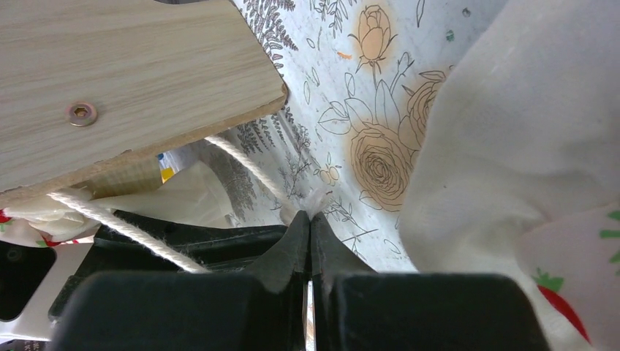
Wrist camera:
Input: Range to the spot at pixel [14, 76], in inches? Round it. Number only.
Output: 5
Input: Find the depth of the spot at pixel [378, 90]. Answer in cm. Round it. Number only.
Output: 13
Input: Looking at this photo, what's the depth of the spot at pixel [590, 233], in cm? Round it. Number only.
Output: 6
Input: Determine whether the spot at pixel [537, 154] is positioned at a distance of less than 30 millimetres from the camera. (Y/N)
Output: N
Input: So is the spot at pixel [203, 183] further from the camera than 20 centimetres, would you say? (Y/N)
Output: Y
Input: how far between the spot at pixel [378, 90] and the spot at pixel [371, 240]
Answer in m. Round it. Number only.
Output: 0.08
